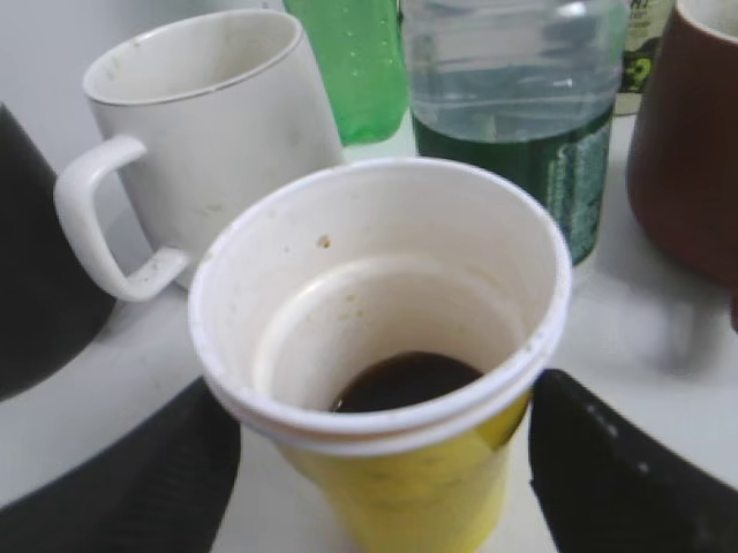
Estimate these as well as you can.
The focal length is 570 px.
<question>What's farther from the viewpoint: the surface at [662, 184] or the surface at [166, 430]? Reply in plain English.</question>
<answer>Ranking the surface at [662, 184] and the surface at [166, 430] by depth, the farther comes out as the surface at [662, 184].</answer>
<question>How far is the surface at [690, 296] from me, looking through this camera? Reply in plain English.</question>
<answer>The z-distance from the camera to the surface at [690, 296] is 19.6 centimetres.</answer>
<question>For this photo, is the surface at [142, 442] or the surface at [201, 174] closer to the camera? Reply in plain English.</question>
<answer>Between the surface at [142, 442] and the surface at [201, 174], the one that comes first in depth is the surface at [142, 442].</answer>
